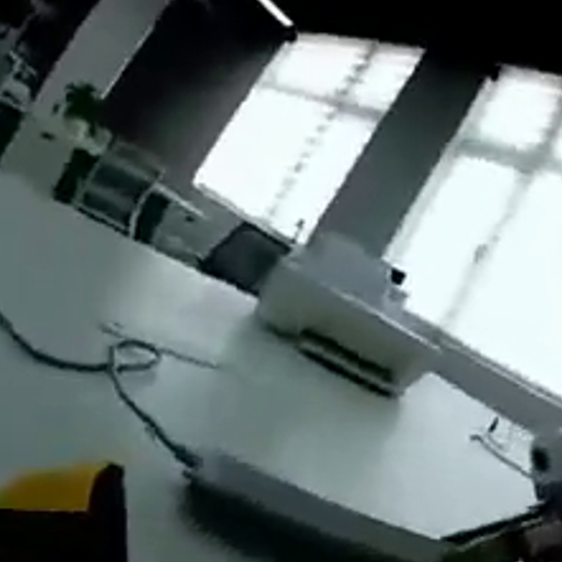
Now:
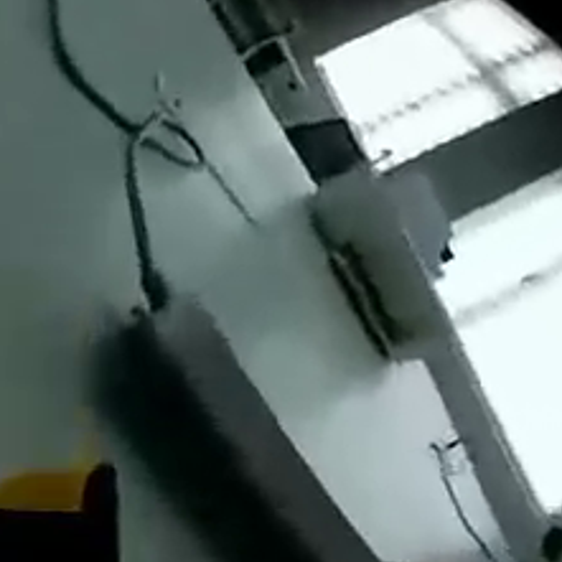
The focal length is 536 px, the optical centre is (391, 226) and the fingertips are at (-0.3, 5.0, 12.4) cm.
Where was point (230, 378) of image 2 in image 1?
[278, 489]
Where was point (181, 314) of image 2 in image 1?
[216, 464]
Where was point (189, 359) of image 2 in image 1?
[243, 489]
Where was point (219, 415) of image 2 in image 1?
[289, 514]
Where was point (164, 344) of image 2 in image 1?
[218, 486]
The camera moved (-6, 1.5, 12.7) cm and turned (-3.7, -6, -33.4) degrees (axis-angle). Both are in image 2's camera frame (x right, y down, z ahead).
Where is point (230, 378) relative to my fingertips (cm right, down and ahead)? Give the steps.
Match in image 1: (278, 489)
Lens distortion: too large to triangulate
Depth ≈ 19.7 cm
Right of the camera ≈ -6.3 cm
Down from the camera ≈ 6.0 cm
From the fingertips = (right, down, depth) - fingertips = (-6.3, 6.0, 19.7) - (-0.3, 5.0, 12.4) = (-6.0, 1.0, 7.3) cm
Between the fingers? no
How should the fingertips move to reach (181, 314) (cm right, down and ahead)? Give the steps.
Match in image 1: (216, 464)
Lens distortion: too large to triangulate
Depth ≈ 19.4 cm
Right of the camera ≈ -8.1 cm
Down from the camera ≈ 3.4 cm
From the fingertips = (right, down, depth) - fingertips = (-8.1, 3.4, 19.4) - (-0.3, 5.0, 12.4) = (-7.8, -1.6, 7.0) cm
Between the fingers? no
